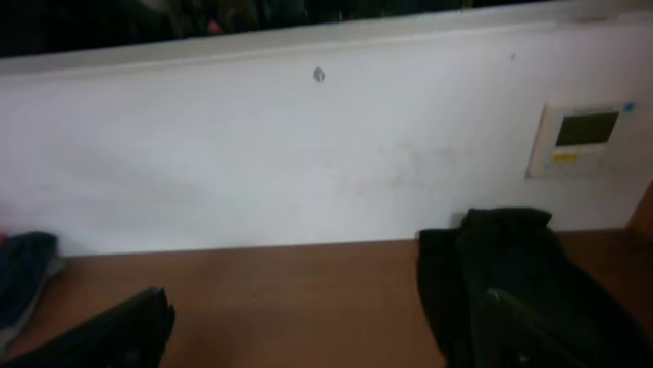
Left or right: where is the black garment at (x=517, y=308) relative to the jaws?

right

Checking: how far is the black garment at (x=517, y=308) from my camera right now, in inches? Just the number.

3.1

